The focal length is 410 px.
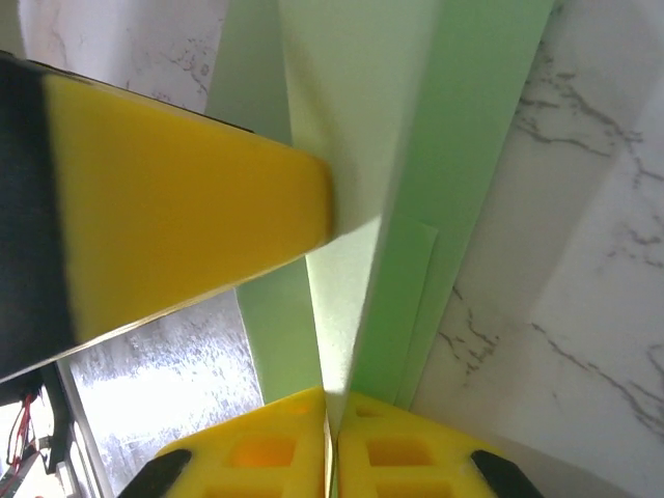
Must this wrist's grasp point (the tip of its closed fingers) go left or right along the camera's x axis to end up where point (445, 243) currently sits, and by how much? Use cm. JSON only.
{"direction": "right", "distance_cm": 2.1}

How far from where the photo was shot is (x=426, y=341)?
0.266 feet

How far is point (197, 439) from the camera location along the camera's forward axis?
0.220 ft

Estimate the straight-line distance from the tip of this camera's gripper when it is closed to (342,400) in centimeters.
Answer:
1.6

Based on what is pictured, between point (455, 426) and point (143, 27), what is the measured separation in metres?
0.201

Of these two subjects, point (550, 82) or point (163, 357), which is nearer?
point (550, 82)

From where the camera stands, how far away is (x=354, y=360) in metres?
0.082

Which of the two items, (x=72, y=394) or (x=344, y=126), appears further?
(x=72, y=394)

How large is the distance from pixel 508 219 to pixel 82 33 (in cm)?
28.9

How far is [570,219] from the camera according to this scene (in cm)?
6.3

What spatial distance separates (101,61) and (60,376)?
0.243 metres

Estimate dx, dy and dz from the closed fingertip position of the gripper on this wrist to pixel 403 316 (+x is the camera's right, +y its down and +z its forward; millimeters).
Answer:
(14, -23, -12)

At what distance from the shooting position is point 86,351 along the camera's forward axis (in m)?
0.265

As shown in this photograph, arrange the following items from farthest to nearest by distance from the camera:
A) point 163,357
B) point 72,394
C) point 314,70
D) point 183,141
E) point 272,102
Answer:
point 72,394 > point 163,357 > point 272,102 > point 314,70 > point 183,141

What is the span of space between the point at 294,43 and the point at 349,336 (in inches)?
2.32

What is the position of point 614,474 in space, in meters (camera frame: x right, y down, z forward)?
(0.042, 0.033, 0.060)

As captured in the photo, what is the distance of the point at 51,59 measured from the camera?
0.312 meters

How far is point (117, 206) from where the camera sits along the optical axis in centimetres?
5.3

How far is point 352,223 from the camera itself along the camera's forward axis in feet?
0.246

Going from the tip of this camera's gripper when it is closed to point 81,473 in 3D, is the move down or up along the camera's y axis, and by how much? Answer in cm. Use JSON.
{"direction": "down", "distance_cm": 12.0}

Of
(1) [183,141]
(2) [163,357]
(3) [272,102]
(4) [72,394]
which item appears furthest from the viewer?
(4) [72,394]

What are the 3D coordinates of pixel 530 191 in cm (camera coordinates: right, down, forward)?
(3.3, -1.0, 6.7)

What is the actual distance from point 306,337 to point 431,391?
35mm

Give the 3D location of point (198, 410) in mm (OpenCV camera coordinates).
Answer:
(-50, 60, 154)

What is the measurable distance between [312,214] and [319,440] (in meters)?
0.038

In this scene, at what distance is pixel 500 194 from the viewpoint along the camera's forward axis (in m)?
0.071

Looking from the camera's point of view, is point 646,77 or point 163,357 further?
point 163,357
